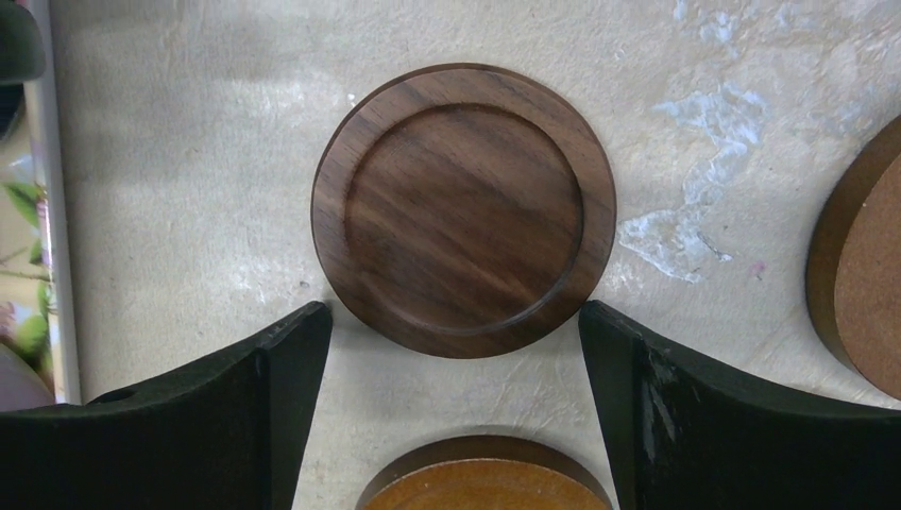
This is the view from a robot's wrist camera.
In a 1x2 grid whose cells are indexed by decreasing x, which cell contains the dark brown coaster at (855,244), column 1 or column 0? column 0
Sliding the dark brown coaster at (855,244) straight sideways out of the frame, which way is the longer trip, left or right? left
